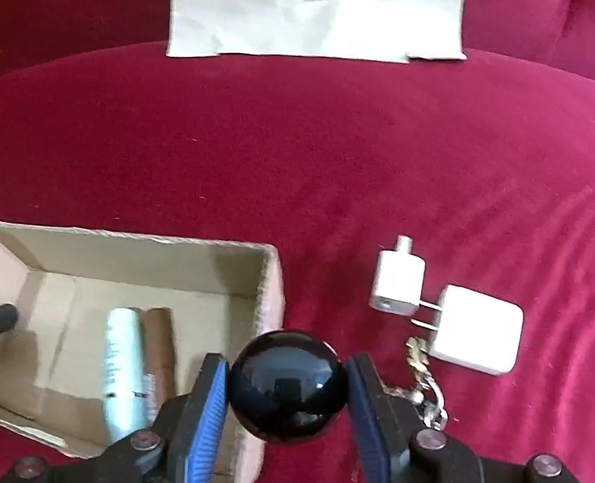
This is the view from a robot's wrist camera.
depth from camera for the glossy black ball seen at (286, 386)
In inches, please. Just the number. 4.0
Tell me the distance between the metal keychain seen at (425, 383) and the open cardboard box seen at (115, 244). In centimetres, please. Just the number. 19.3
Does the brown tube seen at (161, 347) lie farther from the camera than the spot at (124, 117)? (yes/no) no
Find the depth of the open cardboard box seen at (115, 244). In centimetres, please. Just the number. 20.3
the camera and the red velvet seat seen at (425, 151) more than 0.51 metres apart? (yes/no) no
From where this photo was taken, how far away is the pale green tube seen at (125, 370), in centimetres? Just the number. 20.1
